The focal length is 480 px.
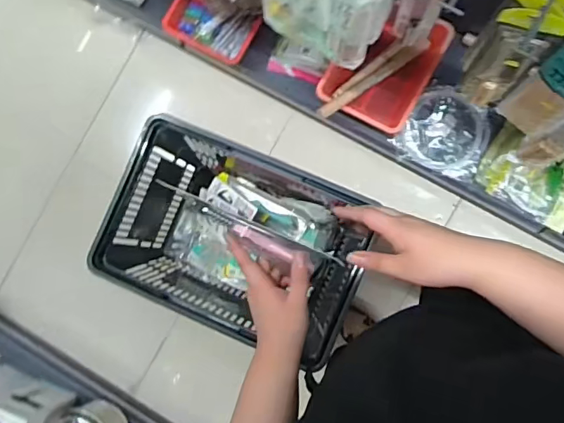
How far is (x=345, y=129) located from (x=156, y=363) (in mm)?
999

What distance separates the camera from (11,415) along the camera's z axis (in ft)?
4.272

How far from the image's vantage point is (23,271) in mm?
1833

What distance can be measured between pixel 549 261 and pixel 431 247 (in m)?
0.107

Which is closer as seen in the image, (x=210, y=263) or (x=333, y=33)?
(x=333, y=33)

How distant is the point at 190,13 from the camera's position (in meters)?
1.469

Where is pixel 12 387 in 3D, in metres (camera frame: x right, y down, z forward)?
(-0.801, 0.524, 1.434)

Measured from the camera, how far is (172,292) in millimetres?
929

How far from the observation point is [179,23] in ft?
4.867

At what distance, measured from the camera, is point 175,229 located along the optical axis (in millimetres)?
1146

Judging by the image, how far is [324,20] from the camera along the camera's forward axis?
3.119ft

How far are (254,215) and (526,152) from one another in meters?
0.625

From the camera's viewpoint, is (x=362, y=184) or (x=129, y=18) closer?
(x=129, y=18)

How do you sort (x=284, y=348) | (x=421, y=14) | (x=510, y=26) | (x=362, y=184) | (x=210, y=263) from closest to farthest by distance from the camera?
(x=284, y=348), (x=510, y=26), (x=421, y=14), (x=210, y=263), (x=362, y=184)

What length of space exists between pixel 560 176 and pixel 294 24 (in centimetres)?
84.5

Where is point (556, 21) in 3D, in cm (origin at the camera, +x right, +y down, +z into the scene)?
(37.3, -25.8, 65.6)

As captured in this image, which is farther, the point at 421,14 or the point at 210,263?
the point at 210,263

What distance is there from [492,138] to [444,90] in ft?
0.647

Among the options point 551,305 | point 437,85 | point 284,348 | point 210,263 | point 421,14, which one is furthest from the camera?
point 437,85

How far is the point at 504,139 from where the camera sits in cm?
138.9

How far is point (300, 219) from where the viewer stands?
1046mm

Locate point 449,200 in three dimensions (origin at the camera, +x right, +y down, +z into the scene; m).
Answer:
(0.687, -0.045, 1.979)

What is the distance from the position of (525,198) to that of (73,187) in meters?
1.600
